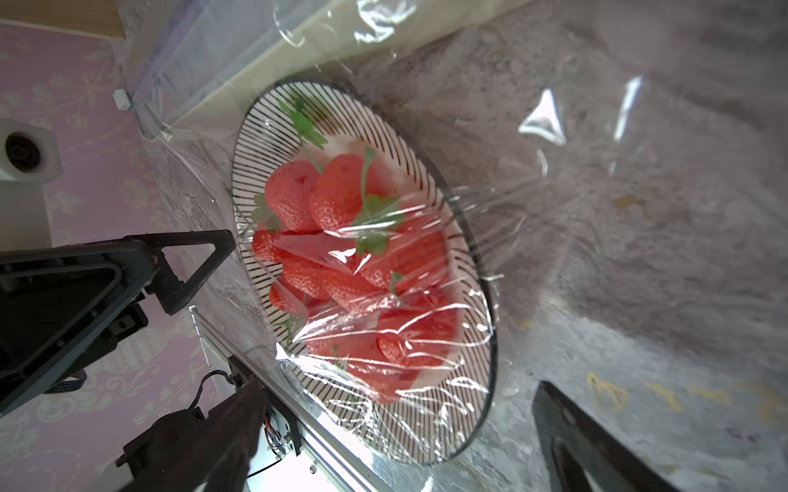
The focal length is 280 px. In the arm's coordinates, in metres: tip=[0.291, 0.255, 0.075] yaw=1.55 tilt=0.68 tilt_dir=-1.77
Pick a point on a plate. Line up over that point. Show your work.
Plate: at (420, 429)
Going straight down, the gripper lands at: (475, 309)
Error right in the image: about -0.010 m
Error up in the image: about -0.055 m
Image right, in the arm's axes = (cos(yaw), sin(yaw)) = (cos(1.55), sin(1.55)) = (0.021, 1.000)
Image up, in the arm's axes = (-sin(yaw), cos(yaw)) = (-1.000, 0.021)
Move = error right * image right + error up * image up = -0.010 * (0.021, 1.000) + (-0.055) * (-1.000, 0.021) = (0.055, -0.011) m
New position = tip + move = (0.291, 0.255) + (0.055, -0.011) = (0.346, 0.244) m
Length of the move = sqrt(0.055^2 + (-0.011)^2) = 0.056 m
Lined up before moving (within 0.02 m)? 0.056 >= 0.02, so no
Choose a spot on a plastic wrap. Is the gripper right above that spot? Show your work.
Plastic wrap: at (589, 124)
Going straight down, the gripper lands at: (475, 309)
Error right in the image: about 0.032 m
Error up in the image: about 0.084 m
Image right, in the arm's axes = (cos(yaw), sin(yaw)) = (cos(1.55), sin(1.55)) = (0.021, 1.000)
Image up, in the arm's axes = (-sin(yaw), cos(yaw)) = (-1.000, 0.021)
Move = error right * image right + error up * image up = 0.032 * (0.021, 1.000) + 0.084 * (-1.000, 0.021) = (-0.083, 0.034) m
New position = tip + move = (0.291, 0.255) + (-0.083, 0.034) = (0.208, 0.289) m
Length of the move = sqrt((-0.083)^2 + 0.034^2) = 0.090 m
Lined up (within 0.02 m)? 0.090 >= 0.02, so no
